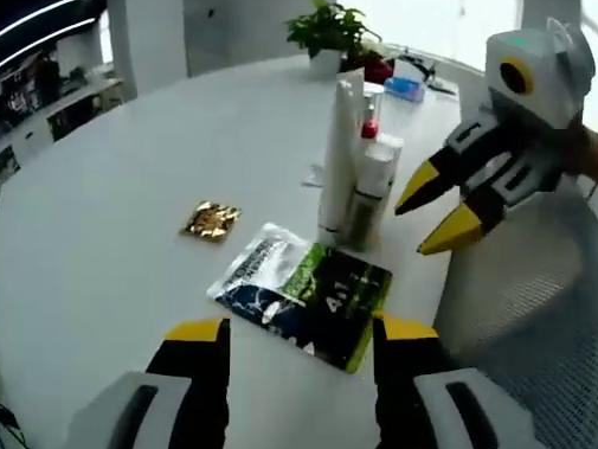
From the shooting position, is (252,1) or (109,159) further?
(252,1)

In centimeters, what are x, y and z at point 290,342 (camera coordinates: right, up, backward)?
(-0.7, -10.3, -20.2)

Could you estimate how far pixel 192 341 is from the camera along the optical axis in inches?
3.23

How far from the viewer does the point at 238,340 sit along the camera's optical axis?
20.2cm

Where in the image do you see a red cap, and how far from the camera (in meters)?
(370, 129), 0.223 meters

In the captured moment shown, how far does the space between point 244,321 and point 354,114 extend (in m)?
0.200

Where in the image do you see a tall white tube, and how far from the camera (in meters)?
(339, 159), 0.196 meters

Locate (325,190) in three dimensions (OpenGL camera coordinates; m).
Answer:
(0.024, 0.031, -0.227)

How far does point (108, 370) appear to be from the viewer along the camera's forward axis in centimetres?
15.7

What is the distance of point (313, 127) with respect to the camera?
0.518 m

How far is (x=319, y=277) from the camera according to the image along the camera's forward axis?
0.249 meters

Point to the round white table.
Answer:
(128, 194)

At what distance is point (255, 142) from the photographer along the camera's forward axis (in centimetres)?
45.7

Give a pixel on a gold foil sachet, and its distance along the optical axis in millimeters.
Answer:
(211, 218), 308 millimeters

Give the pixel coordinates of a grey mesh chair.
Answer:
(507, 310)

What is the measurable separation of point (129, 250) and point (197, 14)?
3452 millimetres

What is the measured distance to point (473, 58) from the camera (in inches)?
56.41

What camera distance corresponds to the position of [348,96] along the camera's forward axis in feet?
0.521

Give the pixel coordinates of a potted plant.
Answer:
(329,26)

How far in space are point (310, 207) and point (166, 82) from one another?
283.7cm

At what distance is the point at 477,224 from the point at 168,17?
9.909 ft

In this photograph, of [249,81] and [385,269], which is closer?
[385,269]

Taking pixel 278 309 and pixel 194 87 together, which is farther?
pixel 194 87
